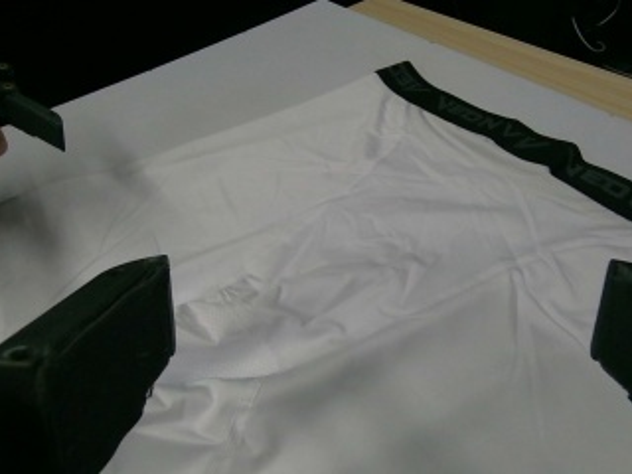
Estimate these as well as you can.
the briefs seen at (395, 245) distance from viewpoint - 27.2 centimeters
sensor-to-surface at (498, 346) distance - 21.7 centimeters
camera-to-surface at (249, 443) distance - 20.3 centimeters
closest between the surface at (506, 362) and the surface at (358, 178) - the surface at (506, 362)
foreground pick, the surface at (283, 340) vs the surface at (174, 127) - the surface at (283, 340)
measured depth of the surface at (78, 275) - 30.2 centimeters
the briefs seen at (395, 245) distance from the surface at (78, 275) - 21.7 centimeters
